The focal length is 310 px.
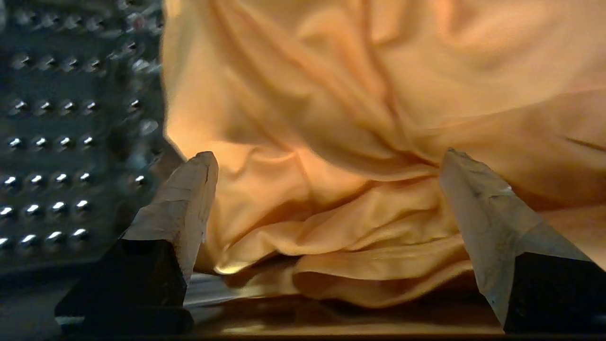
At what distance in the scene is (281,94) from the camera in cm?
14.3

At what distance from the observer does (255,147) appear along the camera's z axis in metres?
0.15

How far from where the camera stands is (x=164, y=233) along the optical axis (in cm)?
7.8

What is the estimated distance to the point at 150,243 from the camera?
0.07 meters

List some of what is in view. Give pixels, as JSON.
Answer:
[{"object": "yellow garment", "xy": [359, 119]}]

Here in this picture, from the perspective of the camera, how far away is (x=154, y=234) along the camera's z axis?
7.7cm

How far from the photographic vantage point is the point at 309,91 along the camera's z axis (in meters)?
0.14

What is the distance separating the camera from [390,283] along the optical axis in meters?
0.15
